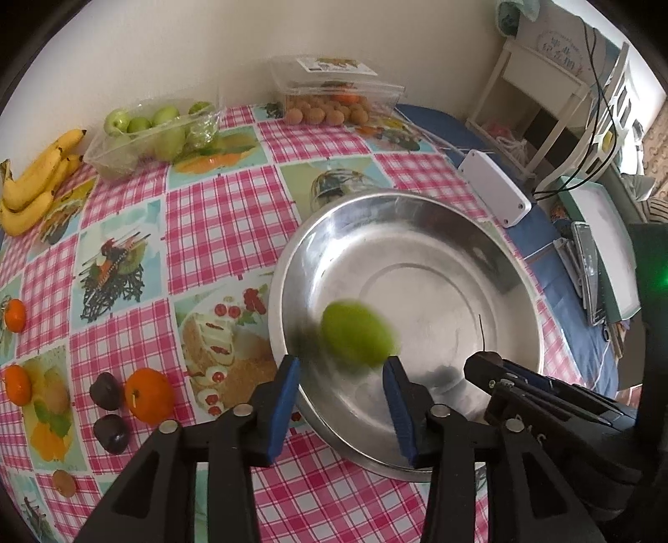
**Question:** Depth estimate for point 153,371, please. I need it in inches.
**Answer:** It's roughly 4.9 in from the lens.

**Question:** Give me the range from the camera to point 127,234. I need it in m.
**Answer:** I'd say 0.179 m.

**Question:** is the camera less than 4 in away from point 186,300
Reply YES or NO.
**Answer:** NO

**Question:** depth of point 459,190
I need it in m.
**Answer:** Somewhere near 0.289 m.

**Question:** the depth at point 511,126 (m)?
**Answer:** The depth is 0.485 m.

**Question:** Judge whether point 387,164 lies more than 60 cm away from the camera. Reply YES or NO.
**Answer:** NO

